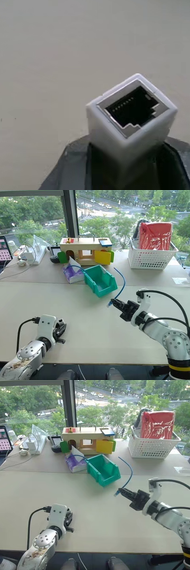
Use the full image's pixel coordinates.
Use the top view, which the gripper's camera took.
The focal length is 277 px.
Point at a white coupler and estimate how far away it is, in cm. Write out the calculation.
Pixel: (131, 119)
Endpoints: (100, 149), (167, 97)
Apparent size = √((167 - 100)² + (149 - 97)²) = 85 px
Real size ≈ 2.4 cm
Distance from the camera = focal length × real size / apparent size = 277 × 2.4 / 85 = 7.8 cm
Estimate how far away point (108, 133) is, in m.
0.073
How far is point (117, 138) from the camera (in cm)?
7.1
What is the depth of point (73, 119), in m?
0.111
